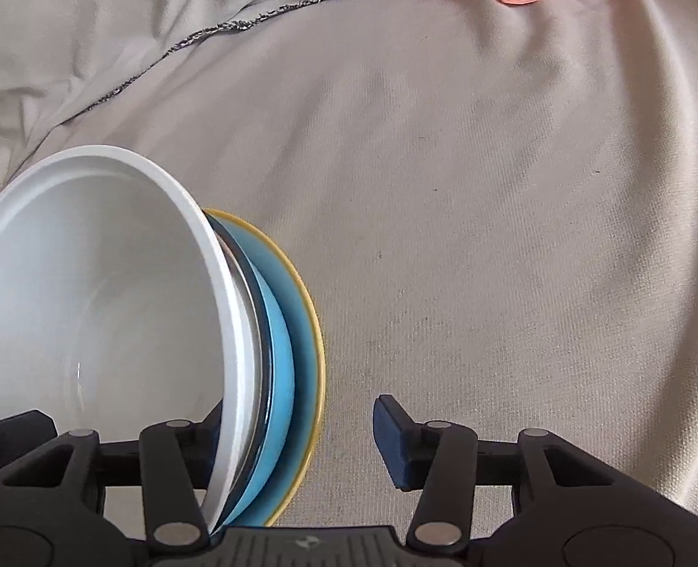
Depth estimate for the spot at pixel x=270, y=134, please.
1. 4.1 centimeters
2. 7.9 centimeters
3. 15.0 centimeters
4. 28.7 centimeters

4

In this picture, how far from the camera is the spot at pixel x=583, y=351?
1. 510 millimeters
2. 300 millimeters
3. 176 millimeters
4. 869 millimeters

3

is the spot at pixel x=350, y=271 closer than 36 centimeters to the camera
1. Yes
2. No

1

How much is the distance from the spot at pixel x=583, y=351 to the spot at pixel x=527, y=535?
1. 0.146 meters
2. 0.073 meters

1

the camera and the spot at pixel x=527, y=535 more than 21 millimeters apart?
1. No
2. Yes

2

